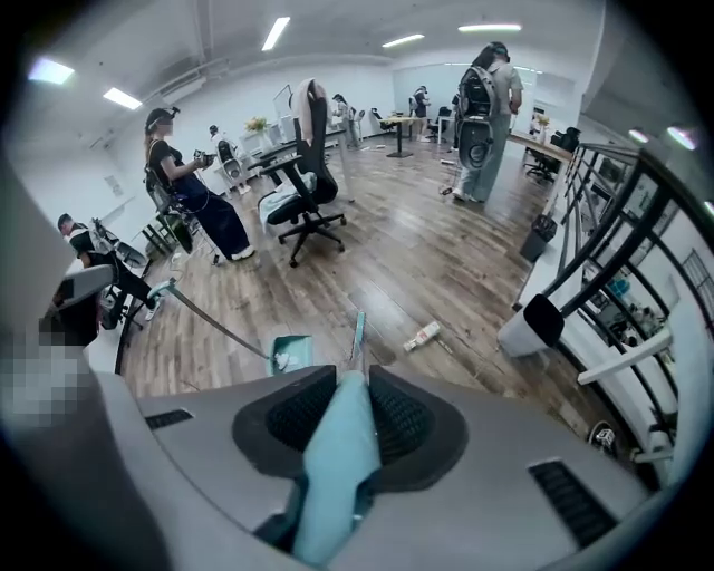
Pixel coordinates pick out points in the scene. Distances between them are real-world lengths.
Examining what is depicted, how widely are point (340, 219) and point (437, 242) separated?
88.0 centimetres

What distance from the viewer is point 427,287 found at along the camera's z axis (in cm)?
99.4

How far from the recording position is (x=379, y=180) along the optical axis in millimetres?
2121

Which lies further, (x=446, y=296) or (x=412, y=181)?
(x=412, y=181)

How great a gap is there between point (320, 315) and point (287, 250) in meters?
0.783

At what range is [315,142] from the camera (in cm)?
87.4

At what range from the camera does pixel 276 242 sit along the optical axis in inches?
61.66

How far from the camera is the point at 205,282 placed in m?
1.427

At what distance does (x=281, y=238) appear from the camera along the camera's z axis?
1.477 meters

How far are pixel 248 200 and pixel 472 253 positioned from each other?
3.573 meters

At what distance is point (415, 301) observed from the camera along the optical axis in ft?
3.117

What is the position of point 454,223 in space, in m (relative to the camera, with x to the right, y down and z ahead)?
(0.884, -0.532, 1.329)

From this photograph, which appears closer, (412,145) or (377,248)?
(377,248)

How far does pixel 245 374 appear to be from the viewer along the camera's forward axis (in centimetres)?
82.8

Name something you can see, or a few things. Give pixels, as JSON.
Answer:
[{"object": "teal broom handle", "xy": [333, 467]}]

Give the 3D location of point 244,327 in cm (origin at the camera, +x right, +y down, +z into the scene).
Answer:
(-76.3, 30.5, 102.8)

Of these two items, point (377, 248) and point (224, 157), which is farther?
point (224, 157)

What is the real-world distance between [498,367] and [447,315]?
386 mm
